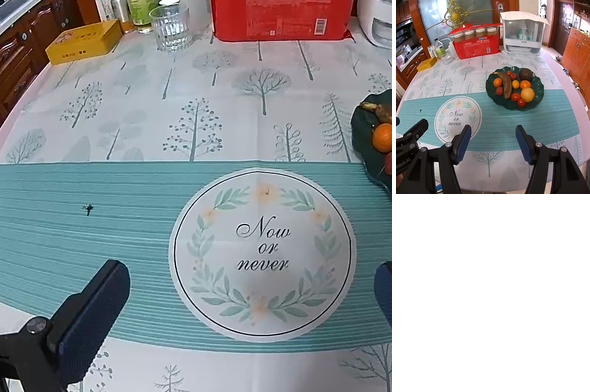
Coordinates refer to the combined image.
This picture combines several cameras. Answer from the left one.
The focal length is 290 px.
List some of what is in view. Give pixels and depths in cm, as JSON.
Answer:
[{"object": "table", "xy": [203, 125], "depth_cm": 41.5}]

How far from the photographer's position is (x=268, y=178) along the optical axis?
348mm

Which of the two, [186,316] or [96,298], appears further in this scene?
[186,316]

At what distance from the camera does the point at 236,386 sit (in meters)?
0.231

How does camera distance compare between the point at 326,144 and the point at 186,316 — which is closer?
the point at 186,316

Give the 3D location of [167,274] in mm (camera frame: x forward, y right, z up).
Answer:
(306, -32, -83)

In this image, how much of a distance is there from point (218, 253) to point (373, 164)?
0.217 meters

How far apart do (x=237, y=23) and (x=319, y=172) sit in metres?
0.351

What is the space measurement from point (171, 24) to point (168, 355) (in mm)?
559

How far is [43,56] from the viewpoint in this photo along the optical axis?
1.475m

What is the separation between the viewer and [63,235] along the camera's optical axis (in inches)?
13.95

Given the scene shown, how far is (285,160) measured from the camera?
0.357 metres

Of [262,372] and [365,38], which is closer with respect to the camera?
[262,372]

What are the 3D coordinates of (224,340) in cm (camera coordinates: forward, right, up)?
(25.8, 2.3, -14.0)

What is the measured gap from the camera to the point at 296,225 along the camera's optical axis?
30.8 cm

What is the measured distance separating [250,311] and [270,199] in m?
0.132

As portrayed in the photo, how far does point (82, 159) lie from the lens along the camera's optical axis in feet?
1.381

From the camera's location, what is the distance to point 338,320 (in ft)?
0.801
